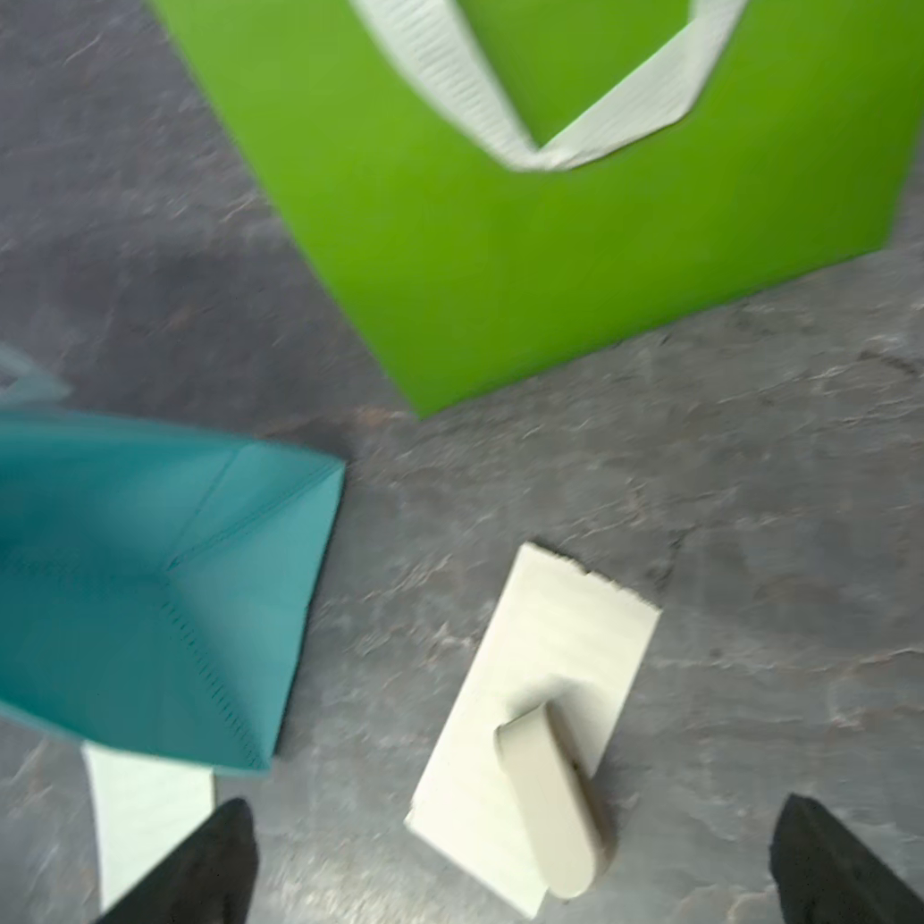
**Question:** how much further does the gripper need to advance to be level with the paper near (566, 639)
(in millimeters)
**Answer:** About 162 millimeters along the axis.

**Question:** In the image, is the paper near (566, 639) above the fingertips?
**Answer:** Yes.

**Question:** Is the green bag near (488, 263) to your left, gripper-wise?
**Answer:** yes

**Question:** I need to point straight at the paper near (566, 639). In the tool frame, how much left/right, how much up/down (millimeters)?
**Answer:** You'd move 23 millimeters to the right and 93 millimeters down.

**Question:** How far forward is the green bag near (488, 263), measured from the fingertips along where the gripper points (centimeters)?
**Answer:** 19.6 centimeters more.

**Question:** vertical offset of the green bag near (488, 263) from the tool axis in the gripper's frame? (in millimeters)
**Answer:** Shift 58 millimeters up.

